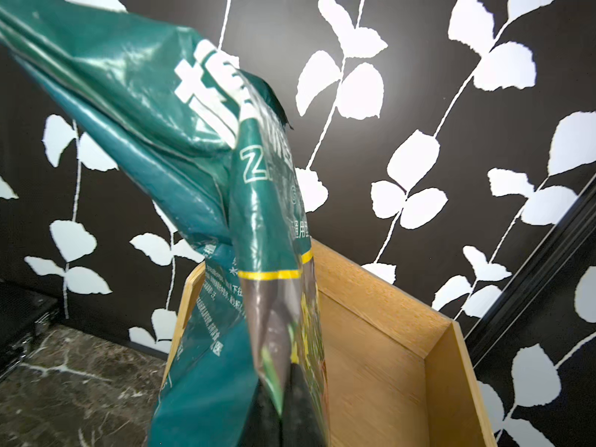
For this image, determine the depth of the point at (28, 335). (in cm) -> Roughly 44.9 centimeters
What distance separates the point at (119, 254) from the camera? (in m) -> Roughly 0.516 meters
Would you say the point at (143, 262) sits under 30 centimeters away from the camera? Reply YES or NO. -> NO
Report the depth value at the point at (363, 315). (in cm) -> Roughly 45.7 centimeters
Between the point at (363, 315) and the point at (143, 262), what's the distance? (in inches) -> Roughly 18.4 inches
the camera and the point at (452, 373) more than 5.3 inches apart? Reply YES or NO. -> YES
